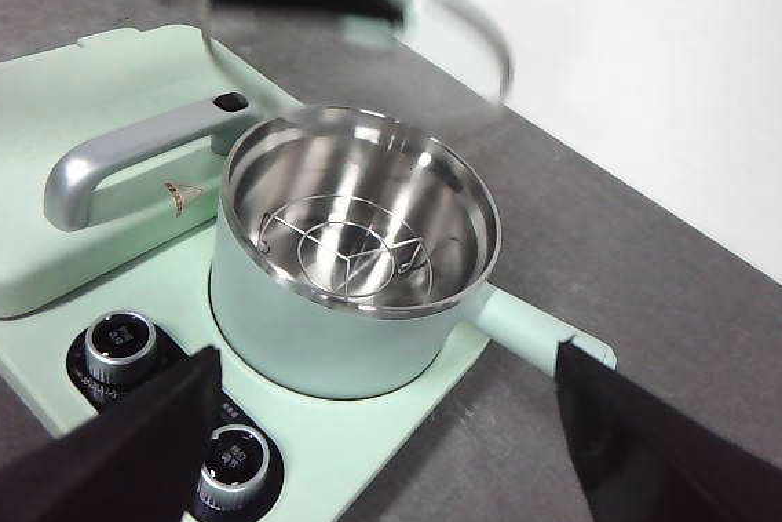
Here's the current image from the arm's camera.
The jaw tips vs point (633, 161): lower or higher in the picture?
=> lower
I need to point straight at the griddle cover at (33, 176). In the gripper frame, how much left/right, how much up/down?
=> 199 mm left, then 35 mm down
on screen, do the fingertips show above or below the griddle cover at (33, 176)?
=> below
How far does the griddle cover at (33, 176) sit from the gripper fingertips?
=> ~307 mm
